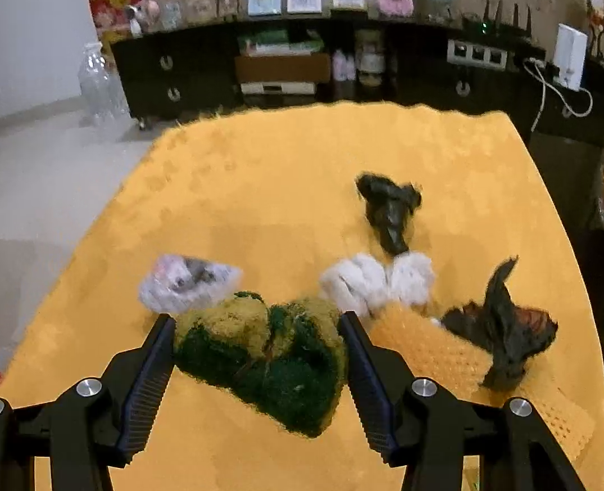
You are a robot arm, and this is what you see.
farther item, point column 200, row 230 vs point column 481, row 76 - point column 481, row 76
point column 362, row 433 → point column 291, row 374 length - 0.129 m
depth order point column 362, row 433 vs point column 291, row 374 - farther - point column 362, row 433
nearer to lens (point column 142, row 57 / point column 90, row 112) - point column 142, row 57
